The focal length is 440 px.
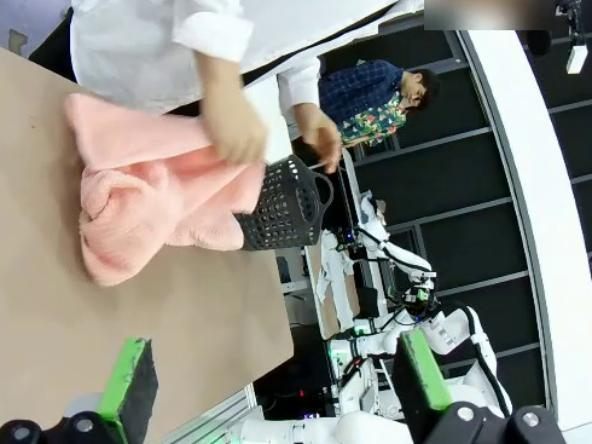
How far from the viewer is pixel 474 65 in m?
3.53

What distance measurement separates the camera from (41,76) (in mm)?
556

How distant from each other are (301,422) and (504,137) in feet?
10.38

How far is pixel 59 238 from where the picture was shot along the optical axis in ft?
1.78

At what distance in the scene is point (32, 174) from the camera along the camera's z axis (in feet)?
1.69

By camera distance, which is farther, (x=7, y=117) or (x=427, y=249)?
(x=427, y=249)

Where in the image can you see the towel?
[152,186]

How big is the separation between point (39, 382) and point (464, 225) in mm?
3581

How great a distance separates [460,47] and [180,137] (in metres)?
3.70

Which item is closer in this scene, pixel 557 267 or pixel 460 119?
pixel 557 267

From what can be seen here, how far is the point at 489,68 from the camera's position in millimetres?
3442

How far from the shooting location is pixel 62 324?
509 millimetres

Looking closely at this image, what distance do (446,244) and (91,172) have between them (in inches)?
135.04

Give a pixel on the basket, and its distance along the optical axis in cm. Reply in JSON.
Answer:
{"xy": [283, 206], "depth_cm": 101.6}

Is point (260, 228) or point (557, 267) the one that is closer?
point (260, 228)

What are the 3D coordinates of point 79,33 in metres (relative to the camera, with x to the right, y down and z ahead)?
(-0.399, -0.352, 0.693)

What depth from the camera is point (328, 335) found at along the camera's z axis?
2228mm

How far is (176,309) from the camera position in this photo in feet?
2.59

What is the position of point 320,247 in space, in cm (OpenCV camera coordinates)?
(14.3, 14.5, 251.2)
